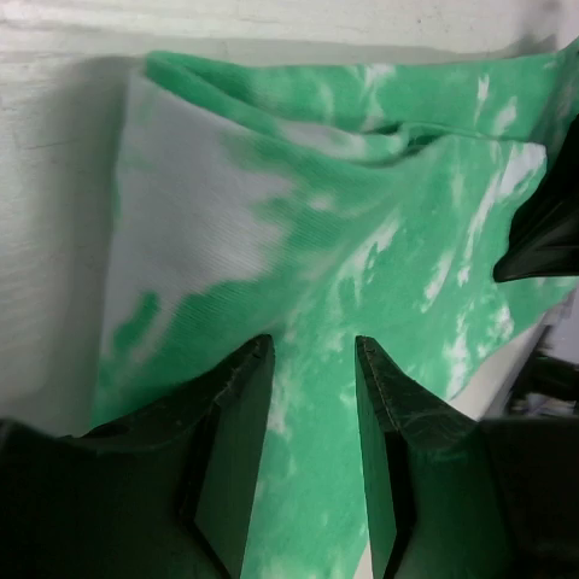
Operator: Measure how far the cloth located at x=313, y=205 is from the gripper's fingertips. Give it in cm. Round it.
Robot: Something like 5 cm.
